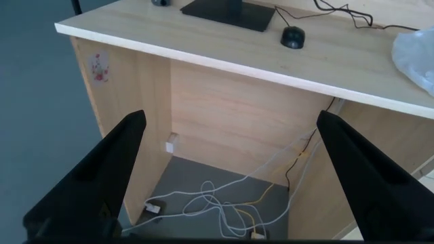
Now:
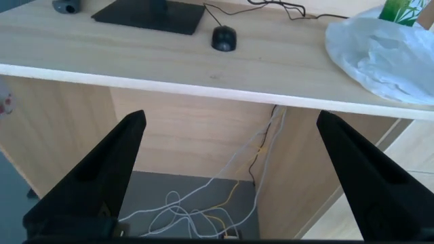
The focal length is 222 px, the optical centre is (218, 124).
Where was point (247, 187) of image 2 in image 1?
[281, 191]
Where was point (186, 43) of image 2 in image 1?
[259, 38]
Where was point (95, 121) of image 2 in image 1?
[156, 103]
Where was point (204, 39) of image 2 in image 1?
[274, 37]
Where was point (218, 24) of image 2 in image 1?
[287, 25]
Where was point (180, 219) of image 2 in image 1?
[212, 207]
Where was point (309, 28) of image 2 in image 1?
[375, 37]
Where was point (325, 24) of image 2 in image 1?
[393, 34]
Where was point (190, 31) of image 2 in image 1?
[261, 29]
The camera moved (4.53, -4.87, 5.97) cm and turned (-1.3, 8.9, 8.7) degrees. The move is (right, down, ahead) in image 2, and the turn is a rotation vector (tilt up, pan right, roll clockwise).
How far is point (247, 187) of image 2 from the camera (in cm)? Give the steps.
In image 1: (281, 191)
Lens distortion: small
Without the rotation = (281, 191) rotated by (1.3, -8.9, -8.7) degrees = (253, 176)
Parallax in y = 176 - 187 = -11 px
Pixels from centre = 176 - 124 = 52 px
Depth = (focal length * move down - pixels from centre * move ahead) / parallax = (222 * (-4.87) - 52 * 5.97) / (-11) = (-1081.14 - 310.44) / (-11) = -1391.58 / (-11) = 126.5 cm
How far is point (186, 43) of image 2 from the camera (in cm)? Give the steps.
In image 1: (259, 38)
Lens distortion: small
Without the rotation = (259, 38) rotated by (1.3, -8.9, -8.7) degrees = (211, 31)
Parallax in x = 211 - 186 = 25 px
Pixels from centre = 211 - 218 = -7 px
Depth = (focal length * move right - pixels from centre * move ahead) / parallax = (222 * 4.53 - (-7) * 5.97) / 25 = (1005.66 - (-41.79)) / 25 = 1047.45 / 25 = 41.9 cm
